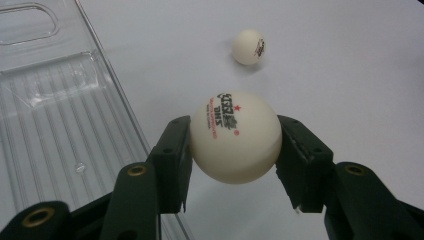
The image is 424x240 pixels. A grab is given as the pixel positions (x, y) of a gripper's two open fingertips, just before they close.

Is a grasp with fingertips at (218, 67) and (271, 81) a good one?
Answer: No

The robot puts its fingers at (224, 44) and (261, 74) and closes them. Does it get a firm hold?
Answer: Yes

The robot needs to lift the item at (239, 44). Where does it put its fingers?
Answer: [[222, 47], [267, 66]]

